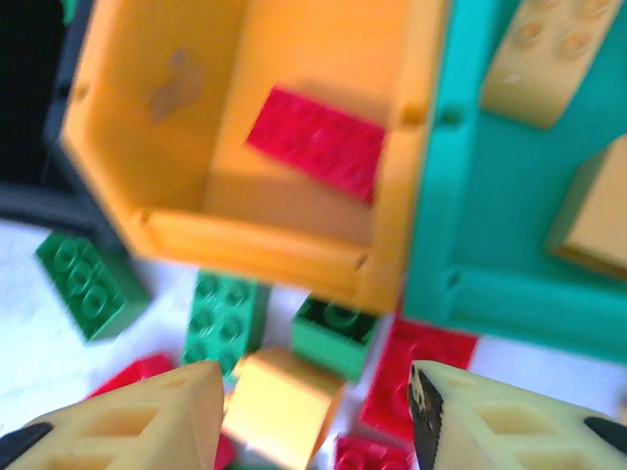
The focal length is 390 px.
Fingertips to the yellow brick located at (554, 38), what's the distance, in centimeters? ~15.3 centimeters.
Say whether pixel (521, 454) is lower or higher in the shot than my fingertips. Lower.
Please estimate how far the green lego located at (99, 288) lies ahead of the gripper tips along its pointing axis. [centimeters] ~9.6 centimeters.
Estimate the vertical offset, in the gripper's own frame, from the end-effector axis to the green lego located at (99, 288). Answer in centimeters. Down 3.8 centimeters.
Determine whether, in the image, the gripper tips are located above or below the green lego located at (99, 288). Below.
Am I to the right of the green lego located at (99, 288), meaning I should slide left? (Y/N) Y.
